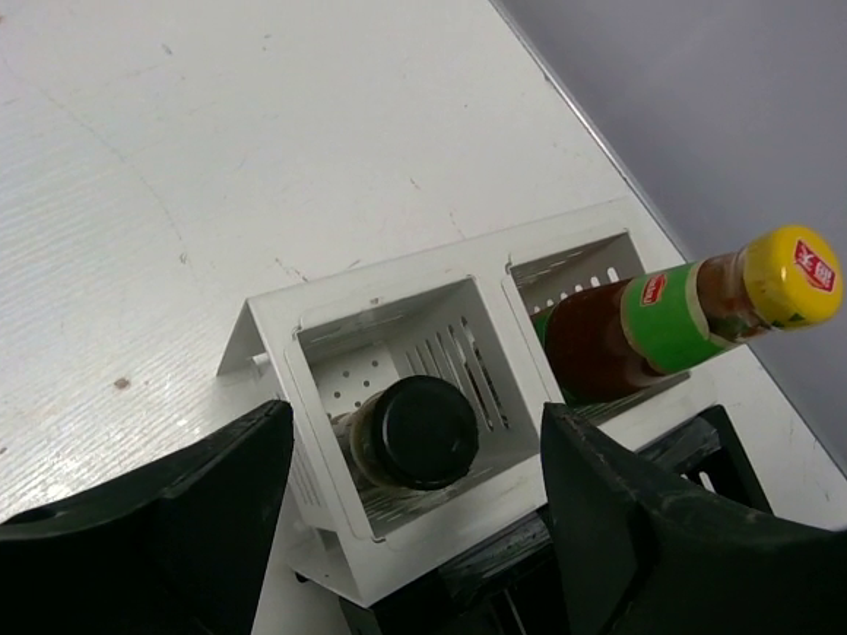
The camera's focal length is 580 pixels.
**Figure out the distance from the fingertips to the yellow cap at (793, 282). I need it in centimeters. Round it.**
About 12 centimeters straight-line.

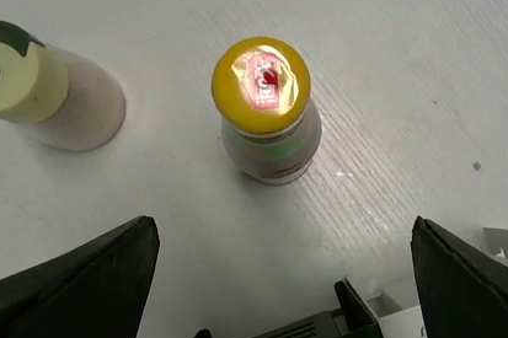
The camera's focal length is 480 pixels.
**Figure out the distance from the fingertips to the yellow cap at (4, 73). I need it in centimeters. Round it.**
About 18 centimeters straight-line.

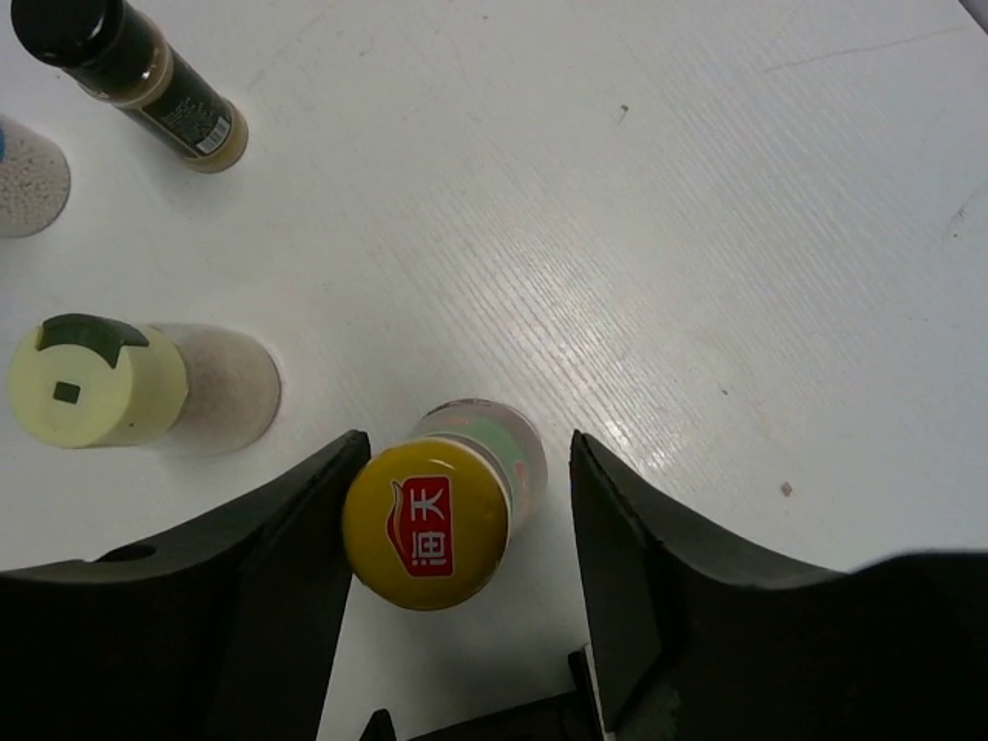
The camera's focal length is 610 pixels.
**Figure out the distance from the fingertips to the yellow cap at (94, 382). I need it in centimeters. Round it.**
About 14 centimeters straight-line.

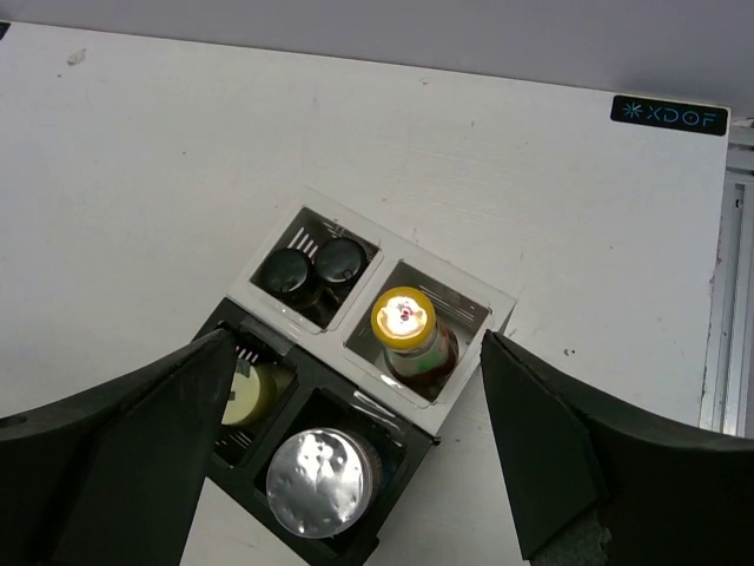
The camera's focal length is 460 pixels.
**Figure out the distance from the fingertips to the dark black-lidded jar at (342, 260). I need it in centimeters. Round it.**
About 20 centimeters straight-line.

